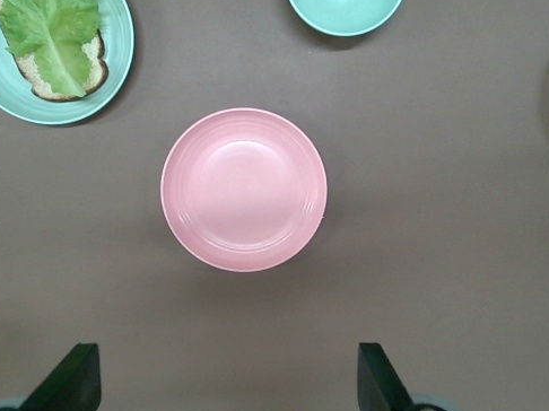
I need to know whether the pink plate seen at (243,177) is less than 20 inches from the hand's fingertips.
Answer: yes
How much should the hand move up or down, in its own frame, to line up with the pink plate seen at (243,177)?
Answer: 1.6 inches up
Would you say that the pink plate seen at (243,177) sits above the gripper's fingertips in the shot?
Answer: yes
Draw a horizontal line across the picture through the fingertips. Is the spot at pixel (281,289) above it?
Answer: yes
